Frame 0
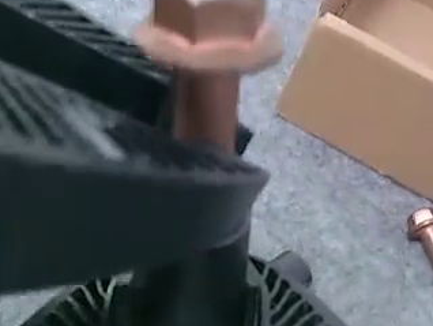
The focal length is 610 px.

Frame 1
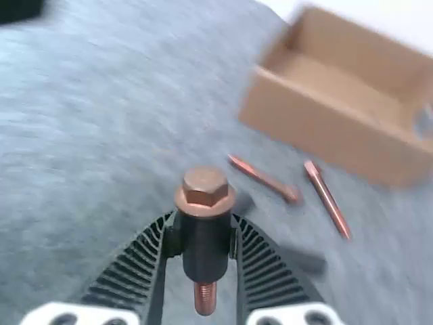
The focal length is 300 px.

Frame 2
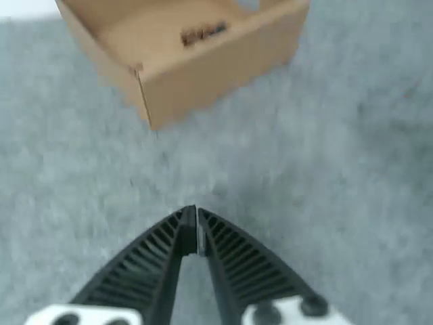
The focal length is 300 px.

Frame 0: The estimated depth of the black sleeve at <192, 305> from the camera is 5 inches.
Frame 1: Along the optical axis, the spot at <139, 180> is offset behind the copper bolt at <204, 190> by 6 inches.
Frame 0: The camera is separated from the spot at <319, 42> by 12 inches.
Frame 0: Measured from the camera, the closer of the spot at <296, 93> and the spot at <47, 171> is the spot at <47, 171>.
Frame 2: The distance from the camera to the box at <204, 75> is 11 inches.
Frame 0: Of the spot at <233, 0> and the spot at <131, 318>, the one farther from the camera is the spot at <131, 318>.
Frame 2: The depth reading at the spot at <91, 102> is 12 inches.
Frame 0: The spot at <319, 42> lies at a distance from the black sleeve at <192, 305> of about 8 inches.
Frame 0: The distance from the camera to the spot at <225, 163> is 4 inches.
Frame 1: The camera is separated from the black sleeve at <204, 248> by 5 inches.
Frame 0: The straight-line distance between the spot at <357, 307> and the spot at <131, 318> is 7 inches.
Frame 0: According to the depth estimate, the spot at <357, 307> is 11 inches from the camera.
